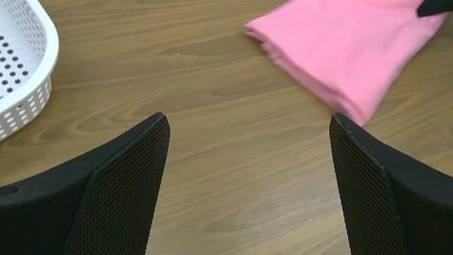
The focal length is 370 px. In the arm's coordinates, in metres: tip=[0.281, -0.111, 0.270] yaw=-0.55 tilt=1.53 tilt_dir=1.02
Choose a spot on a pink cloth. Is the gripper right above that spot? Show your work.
Pink cloth: at (343, 36)
Where the gripper would land: (199, 252)
Error right in the image: about 0.177 m
Error up in the image: about 0.293 m
Image right, in the arm's axes = (cos(yaw), sin(yaw)) = (cos(-0.55), sin(-0.55)) = (0.853, -0.523)
Image up, in the arm's axes = (-sin(yaw), cos(yaw)) = (0.523, 0.853)
Move = error right * image right + error up * image up = 0.177 * (0.853, -0.523) + 0.293 * (0.523, 0.853) = (0.304, 0.157) m
Target = tip + move = (0.281, -0.111) + (0.304, 0.157) = (0.585, 0.046) m
Length of the move = sqrt(0.304^2 + 0.157^2) = 0.342 m
Lined up (within 0.02 m)? 0.342 >= 0.02, so no
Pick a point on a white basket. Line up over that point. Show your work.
White basket: at (7, 40)
Where the gripper would land: (199, 252)
Error right in the image: about -0.246 m
Error up in the image: about 0.213 m
Image right, in the arm's axes = (cos(yaw), sin(yaw)) = (cos(-0.55), sin(-0.55)) = (0.853, -0.523)
Image up, in the arm's axes = (-sin(yaw), cos(yaw)) = (0.523, 0.853)
Move = error right * image right + error up * image up = -0.246 * (0.853, -0.523) + 0.213 * (0.523, 0.853) = (-0.098, 0.310) m
Target = tip + move = (0.281, -0.111) + (-0.098, 0.310) = (0.183, 0.199) m
Length of the move = sqrt((-0.098)^2 + 0.310^2) = 0.325 m
Lined up to begin with (within 0.02 m)? 0.325 >= 0.02, so no
